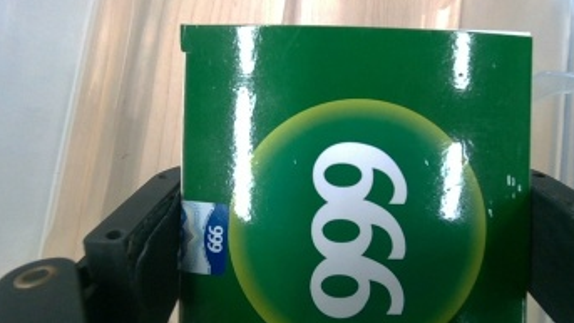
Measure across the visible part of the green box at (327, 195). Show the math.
Physical size ≈ 7.3 cm
Opposite edges: (182, 193), (527, 199)
Apparent size = √((527 − 182)² + (199 − 193)²) = 345 px
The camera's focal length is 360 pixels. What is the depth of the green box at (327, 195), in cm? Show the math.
Depth = focal length × physical size ÷ apparent size = 360 × 7.3 ÷ 345 = 7.6 cm
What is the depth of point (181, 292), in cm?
7.9
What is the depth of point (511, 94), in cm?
7.5
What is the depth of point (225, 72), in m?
0.076
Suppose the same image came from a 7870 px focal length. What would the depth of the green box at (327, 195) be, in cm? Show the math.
Depth = focal length × physical size ÷ apparent size = 7870 × 7.3 ÷ 345 = 166.5 cm
